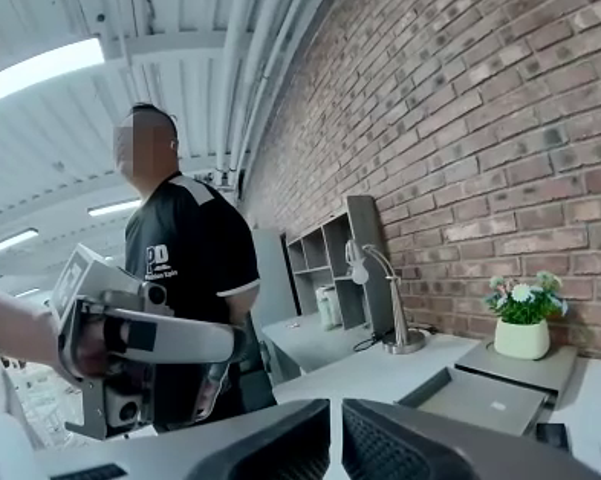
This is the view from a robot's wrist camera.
[request] Work out how far pixel (324, 303) is from the camera's viewpoint. Answer in mm.
[reply] approximately 1179 millimetres
[request] Depth comparison between pixel (378, 123) and pixel (210, 381): which is farther?
[reply] pixel (378, 123)
[request] Looking at this photo, is pixel (369, 341) farther from the camera than pixel (444, 392)?
[reply] yes
[request] What depth would a depth sensor at the camera report for pixel (404, 92) in mm?
[reply] approximately 733 millimetres
[request] Roughly how far is pixel (378, 123) from pixel (369, 341) in the actual scene in mm?
[reply] approximately 881 millimetres
[request] Looking at this photo, what's the depth of pixel (387, 104) in mm?
[reply] approximately 821 millimetres
[request] How distant is pixel (324, 303) from pixel (404, 92) in mm?
[reply] approximately 1000 millimetres
